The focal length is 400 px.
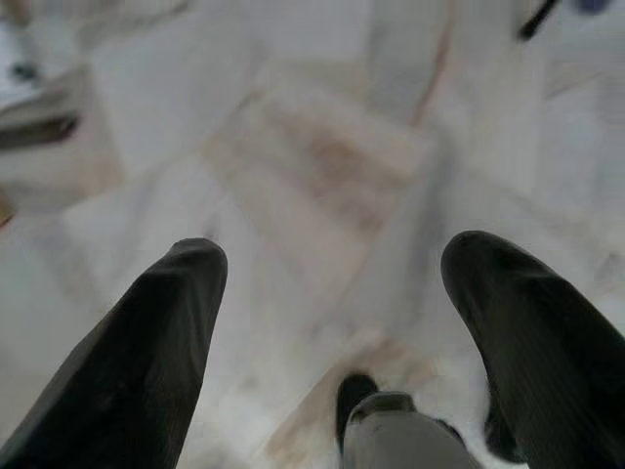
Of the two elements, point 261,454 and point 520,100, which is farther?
point 520,100

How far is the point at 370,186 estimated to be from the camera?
67.7 cm

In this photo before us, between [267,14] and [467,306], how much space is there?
2.893ft

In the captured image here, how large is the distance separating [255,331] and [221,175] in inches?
11.14

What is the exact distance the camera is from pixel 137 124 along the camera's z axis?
2.594ft

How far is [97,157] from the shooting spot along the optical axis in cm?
78.2

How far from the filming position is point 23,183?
783 mm

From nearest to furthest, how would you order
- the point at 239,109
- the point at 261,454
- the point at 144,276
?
the point at 144,276 < the point at 261,454 < the point at 239,109

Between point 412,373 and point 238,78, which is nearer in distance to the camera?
point 412,373

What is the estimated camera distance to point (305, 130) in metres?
0.732

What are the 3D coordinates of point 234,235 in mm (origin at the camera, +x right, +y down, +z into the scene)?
(-137, -2, 667)

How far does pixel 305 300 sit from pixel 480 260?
571 millimetres

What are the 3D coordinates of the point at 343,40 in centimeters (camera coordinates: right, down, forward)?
(5.4, -39.8, 80.0)

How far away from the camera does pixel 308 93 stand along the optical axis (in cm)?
76.8

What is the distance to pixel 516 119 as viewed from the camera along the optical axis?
0.772 meters

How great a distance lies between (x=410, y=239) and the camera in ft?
2.156

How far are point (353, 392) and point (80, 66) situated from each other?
0.826m

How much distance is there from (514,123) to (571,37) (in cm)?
24.3

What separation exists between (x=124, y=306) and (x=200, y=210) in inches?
25.68

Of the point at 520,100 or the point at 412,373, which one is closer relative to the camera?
the point at 412,373

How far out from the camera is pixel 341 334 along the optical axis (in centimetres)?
63.9

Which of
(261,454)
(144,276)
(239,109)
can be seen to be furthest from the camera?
(239,109)

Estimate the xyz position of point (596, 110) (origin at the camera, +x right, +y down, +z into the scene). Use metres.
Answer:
(0.559, -0.253, 0.789)
